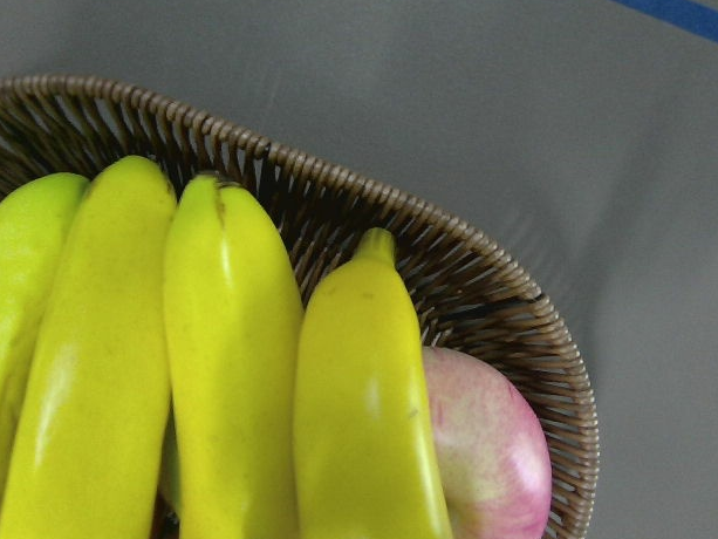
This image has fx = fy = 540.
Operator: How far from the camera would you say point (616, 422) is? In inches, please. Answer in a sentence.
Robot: Measured from the camera, point (616, 422) is 9.6 in away.
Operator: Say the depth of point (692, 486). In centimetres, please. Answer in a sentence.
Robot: Point (692, 486) is at a depth of 24.9 cm.
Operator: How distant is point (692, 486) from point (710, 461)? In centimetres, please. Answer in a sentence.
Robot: The distance of point (710, 461) from point (692, 486) is about 1.5 cm.
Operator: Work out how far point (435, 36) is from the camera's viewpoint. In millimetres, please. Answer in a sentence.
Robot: Point (435, 36) appears at a camera distance of 211 mm.
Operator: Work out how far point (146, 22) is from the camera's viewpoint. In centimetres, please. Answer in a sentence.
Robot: The distance between the lens and point (146, 22) is 21.6 cm.
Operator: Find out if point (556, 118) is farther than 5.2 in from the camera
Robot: yes
